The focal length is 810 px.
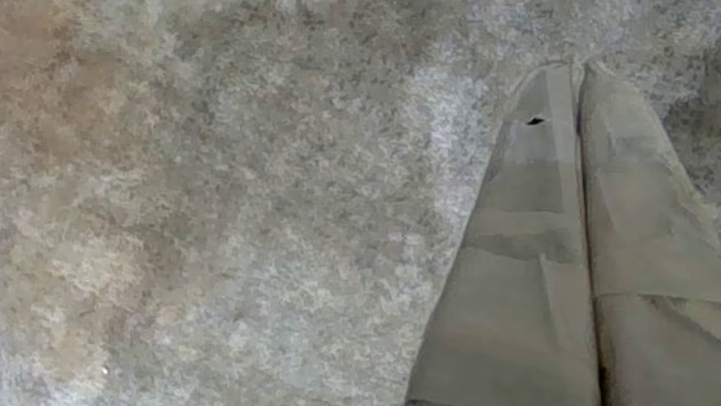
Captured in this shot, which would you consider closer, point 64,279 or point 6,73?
point 6,73

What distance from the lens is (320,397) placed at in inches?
22.21

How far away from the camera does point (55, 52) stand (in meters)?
0.51

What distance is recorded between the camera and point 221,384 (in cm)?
57.7

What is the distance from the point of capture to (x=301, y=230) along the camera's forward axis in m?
0.52

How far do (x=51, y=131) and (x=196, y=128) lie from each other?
93 millimetres

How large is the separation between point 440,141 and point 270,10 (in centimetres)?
12.5

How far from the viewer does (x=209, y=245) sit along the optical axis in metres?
0.54

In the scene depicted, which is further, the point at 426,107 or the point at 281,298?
the point at 281,298

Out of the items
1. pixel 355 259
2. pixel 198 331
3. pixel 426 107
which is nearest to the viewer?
pixel 426 107

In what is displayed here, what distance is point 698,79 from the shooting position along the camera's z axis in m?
0.43

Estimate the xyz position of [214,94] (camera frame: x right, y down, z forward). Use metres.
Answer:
(-0.085, -0.066, 0.498)

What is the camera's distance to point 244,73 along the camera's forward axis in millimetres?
489

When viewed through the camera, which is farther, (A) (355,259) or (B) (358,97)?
(A) (355,259)

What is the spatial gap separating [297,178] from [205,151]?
59 mm

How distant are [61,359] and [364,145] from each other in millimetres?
267

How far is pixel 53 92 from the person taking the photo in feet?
1.71

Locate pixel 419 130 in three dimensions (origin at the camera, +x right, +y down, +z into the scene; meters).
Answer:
(0.037, -0.044, 0.479)

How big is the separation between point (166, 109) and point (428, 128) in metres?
0.16

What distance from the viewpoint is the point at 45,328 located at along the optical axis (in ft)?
1.93

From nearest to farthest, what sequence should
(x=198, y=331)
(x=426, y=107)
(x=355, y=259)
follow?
(x=426, y=107) → (x=355, y=259) → (x=198, y=331)

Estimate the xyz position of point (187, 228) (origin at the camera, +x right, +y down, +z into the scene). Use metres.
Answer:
(-0.106, 0.015, 0.536)

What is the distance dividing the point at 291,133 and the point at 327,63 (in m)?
0.05
